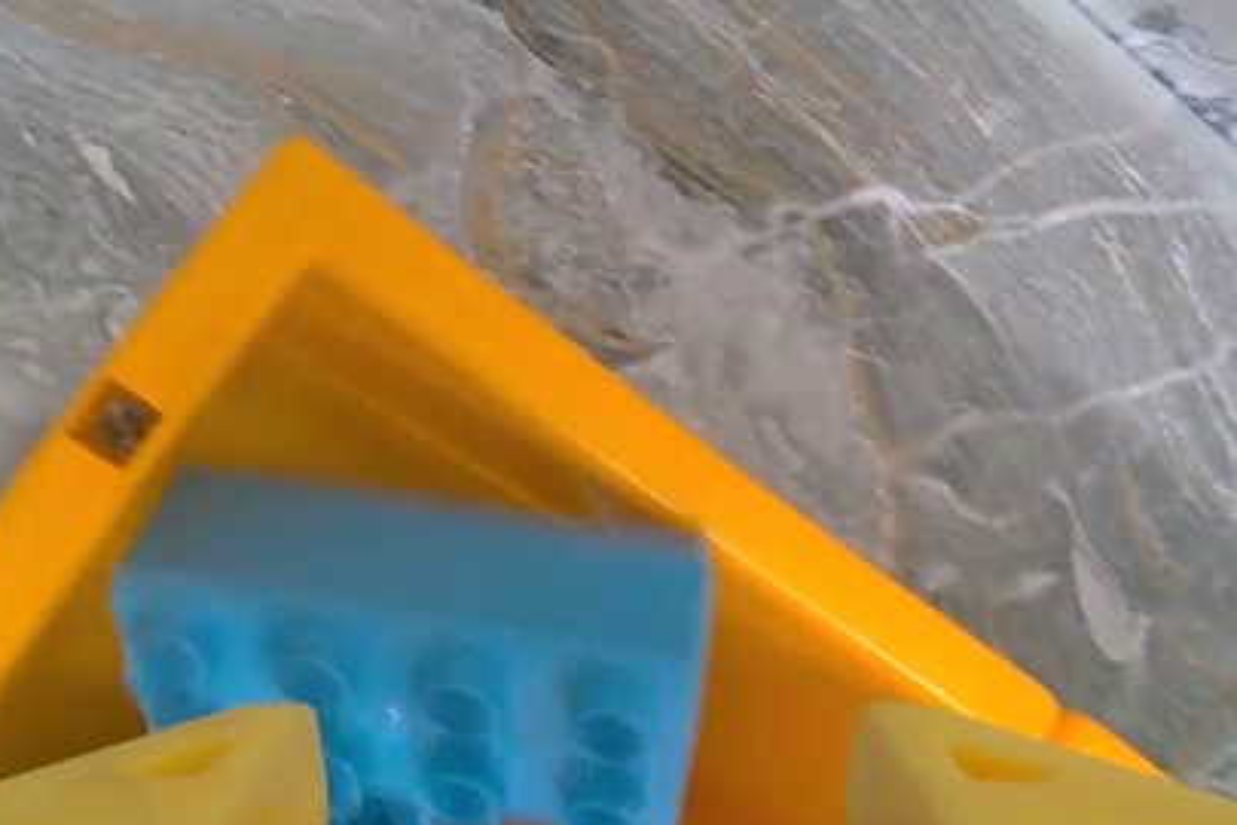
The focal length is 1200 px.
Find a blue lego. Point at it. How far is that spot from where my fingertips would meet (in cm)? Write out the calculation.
Where the fingertips would meet: pixel (584, 770), depth ≈ 9.3 cm
Blue lego: pixel (496, 667), depth ≈ 12.0 cm
Ahead = object depth − fingertip depth = 12.0 − 9.3 = 2.7 cm
Right of the fingertips ≈ -0.8 cm
Down from the fingertips ≈ 0.0 cm
Distance = √(ahead² + right² + down²) = √(2.7² + (-0.8)² + 0.0²) = 2.8 cm
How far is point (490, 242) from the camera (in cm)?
21.5
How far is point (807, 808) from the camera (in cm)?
16.2
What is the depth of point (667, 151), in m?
0.23
